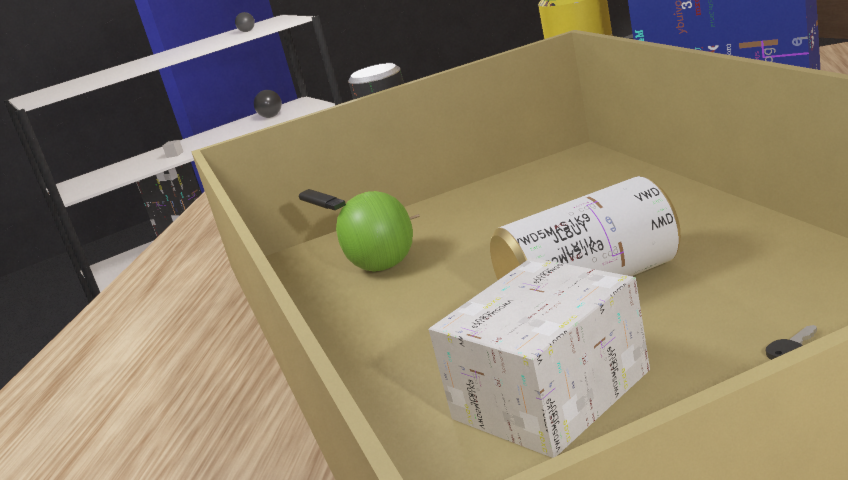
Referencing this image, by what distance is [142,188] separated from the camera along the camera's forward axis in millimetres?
1864

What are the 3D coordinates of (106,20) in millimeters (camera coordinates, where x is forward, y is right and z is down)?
(3786, -1334, -922)

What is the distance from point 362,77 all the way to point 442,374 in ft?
1.389

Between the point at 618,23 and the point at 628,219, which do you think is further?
the point at 618,23

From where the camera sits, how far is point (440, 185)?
2.975ft

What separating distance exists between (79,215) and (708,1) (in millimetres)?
3535

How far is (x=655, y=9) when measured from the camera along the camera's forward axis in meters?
0.879

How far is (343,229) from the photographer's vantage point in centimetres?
74.1

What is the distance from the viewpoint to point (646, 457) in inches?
12.09

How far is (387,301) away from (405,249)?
5.6cm

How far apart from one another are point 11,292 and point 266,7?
1607 millimetres

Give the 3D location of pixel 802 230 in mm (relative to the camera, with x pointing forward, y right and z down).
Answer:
(661, 277, -7)

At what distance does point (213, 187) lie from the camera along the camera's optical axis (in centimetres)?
69.4

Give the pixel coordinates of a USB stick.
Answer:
(321, 199)

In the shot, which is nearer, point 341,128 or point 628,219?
point 628,219

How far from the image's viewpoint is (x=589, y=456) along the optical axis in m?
0.298

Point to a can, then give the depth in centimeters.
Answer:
(595, 232), 61.3 centimeters

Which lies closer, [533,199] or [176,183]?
[533,199]

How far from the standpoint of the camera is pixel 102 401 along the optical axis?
0.675 meters
